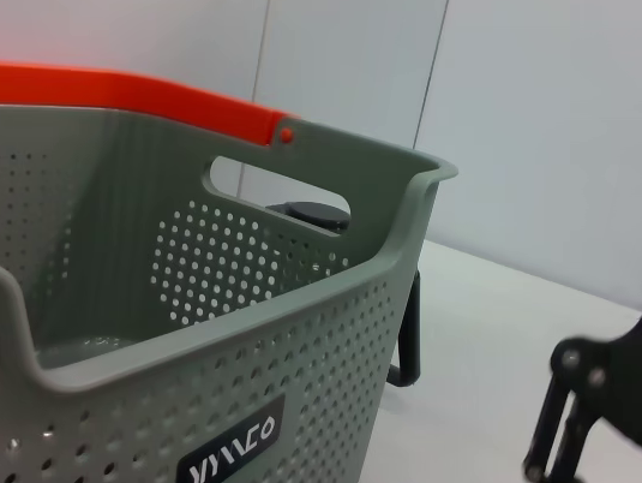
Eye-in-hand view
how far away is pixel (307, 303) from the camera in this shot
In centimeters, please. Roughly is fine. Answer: Approximately 26cm
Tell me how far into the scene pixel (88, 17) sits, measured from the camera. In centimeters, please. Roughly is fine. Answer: Approximately 47cm
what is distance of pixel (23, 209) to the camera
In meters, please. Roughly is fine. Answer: Approximately 0.45m
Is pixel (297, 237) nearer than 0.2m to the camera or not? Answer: No
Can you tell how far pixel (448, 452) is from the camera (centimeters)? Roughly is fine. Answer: Approximately 48cm
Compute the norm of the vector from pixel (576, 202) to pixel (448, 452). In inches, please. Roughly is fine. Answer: Approximately 20in
